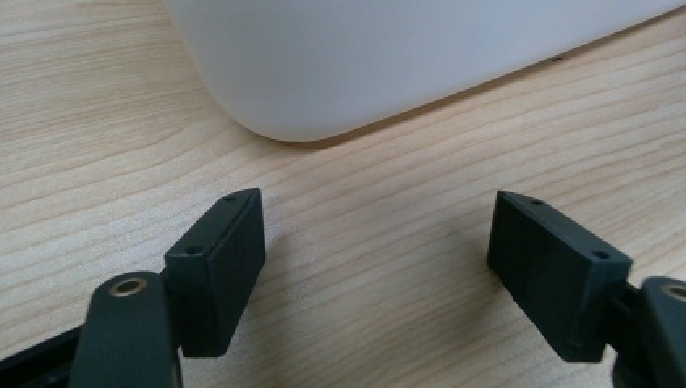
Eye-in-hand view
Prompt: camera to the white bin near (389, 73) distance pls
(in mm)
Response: 104mm

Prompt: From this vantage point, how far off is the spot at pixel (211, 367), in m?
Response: 0.096m

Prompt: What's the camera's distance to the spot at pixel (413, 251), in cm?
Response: 11.2cm

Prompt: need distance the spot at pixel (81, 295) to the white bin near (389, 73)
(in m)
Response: 0.113m

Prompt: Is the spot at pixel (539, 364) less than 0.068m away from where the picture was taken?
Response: No

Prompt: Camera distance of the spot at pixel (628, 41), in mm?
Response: 158mm

